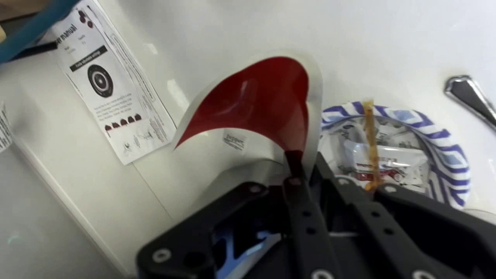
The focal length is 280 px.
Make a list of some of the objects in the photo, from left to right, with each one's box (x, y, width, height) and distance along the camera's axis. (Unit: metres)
1. user manual leaflet: [48, 1, 128, 163], 0.371 m
2. blue patterned bowl: [322, 102, 149, 107], 0.224 m
3. condiment packet: [332, 120, 34, 23], 0.243 m
4. condiment packet: [344, 140, 83, 44], 0.233 m
5. brown wooden stick: [362, 100, 20, 91], 0.215 m
6. condiment packet: [376, 123, 27, 23], 0.225 m
7. condiment packet: [385, 131, 37, 18], 0.224 m
8. metal utensil handle: [444, 75, 52, 56], 0.217 m

